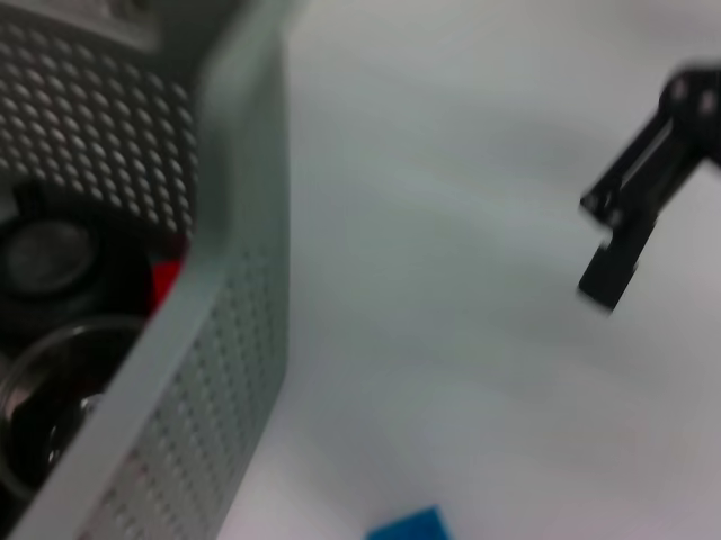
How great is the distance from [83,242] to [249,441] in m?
0.116

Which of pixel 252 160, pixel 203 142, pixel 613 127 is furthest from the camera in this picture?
pixel 613 127

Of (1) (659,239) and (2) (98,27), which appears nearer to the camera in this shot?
(2) (98,27)

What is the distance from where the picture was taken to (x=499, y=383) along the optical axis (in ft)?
1.051

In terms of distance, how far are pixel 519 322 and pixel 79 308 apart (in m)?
0.203

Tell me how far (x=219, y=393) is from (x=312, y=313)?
12.8 centimetres

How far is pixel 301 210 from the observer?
37.1cm

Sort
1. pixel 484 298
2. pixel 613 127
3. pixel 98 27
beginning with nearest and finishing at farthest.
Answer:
pixel 98 27 < pixel 484 298 < pixel 613 127

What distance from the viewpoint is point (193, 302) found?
0.500ft

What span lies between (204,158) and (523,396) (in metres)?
0.221

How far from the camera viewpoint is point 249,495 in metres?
0.288

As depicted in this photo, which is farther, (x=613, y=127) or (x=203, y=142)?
(x=613, y=127)

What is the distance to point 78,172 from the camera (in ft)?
1.027

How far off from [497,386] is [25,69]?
0.791ft

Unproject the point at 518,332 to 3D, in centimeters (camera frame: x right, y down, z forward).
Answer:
(8.1, 2.8, 33.5)

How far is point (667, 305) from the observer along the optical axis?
0.346 meters

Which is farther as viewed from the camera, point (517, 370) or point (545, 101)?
point (545, 101)

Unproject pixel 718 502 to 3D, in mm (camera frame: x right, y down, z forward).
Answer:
(155, 97, 294)

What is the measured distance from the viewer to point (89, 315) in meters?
0.292

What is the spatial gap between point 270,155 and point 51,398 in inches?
5.92

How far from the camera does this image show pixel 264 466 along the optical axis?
11.59 inches

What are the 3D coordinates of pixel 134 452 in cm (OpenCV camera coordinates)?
(-5.2, 4.2, 16.3)

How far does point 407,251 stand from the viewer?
0.359 meters
